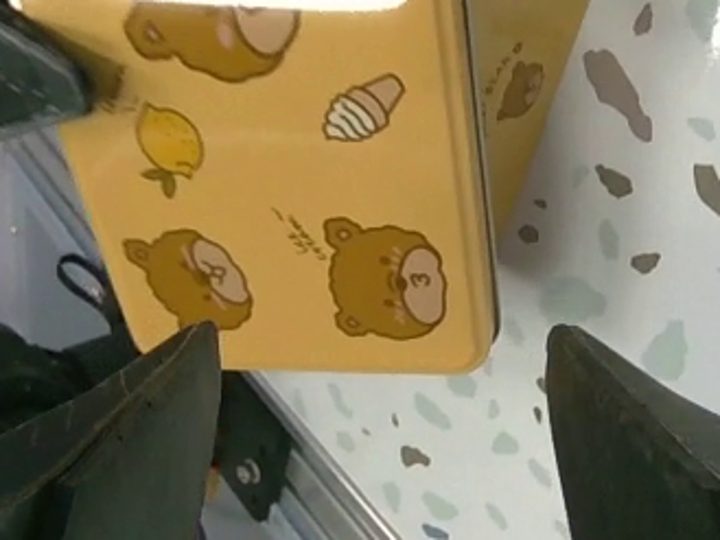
Depth to the surface at (125, 420), please.
A) 4.0 in B) 7.4 in
A
is the surface at (541, 66) closer than 7 in to the camera
A) No B) Yes
A
Depth ordering question: the surface at (414, 405) in front of the surface at (351, 364) relative to the camera?
A) No B) Yes
A
What's the distance between the surface at (414, 405) and the surface at (125, 420)?
A) 17.1 in B) 10.3 in C) 6.2 in
B
How far is the surface at (521, 84) from me, looking through this camera?
A) 9.5 in B) 5.7 in
A
